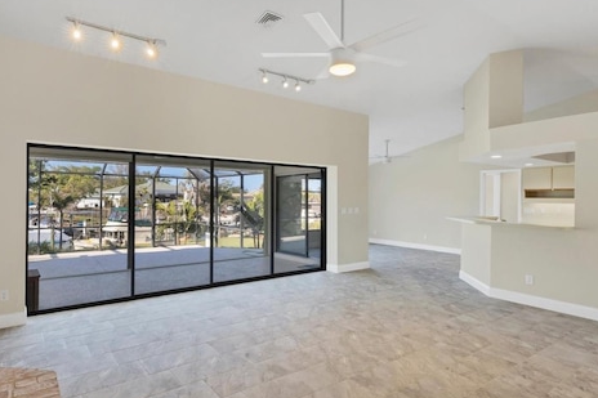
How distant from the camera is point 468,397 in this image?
2804 millimetres

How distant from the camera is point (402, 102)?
702cm

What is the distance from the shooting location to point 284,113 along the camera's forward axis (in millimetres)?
6227

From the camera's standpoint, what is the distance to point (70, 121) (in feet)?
13.5

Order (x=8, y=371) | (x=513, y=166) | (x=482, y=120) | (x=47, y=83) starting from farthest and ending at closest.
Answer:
(x=513, y=166)
(x=482, y=120)
(x=47, y=83)
(x=8, y=371)

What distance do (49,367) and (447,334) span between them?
153 inches

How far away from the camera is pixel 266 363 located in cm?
321

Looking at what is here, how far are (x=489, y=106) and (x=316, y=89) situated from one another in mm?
2585

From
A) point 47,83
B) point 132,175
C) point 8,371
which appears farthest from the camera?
point 132,175

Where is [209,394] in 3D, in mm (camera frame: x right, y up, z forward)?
(-675, -1458, 2683)

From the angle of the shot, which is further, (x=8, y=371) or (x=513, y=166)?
(x=513, y=166)

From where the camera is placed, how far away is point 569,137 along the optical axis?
192 inches

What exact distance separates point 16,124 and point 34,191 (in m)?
1.53

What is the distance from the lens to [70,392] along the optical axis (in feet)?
8.55

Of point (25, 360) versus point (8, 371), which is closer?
point (8, 371)

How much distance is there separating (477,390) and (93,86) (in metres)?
5.02

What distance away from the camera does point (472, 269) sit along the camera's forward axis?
21.0ft

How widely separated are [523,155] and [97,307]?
20.9ft

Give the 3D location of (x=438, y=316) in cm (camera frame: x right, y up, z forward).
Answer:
(172, -145, 466)

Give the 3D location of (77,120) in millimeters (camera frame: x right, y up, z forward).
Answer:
(-2674, 950, 4173)

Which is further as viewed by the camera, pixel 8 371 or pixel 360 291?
pixel 360 291

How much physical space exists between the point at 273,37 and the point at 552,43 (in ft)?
12.3

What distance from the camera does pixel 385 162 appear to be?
1121 cm
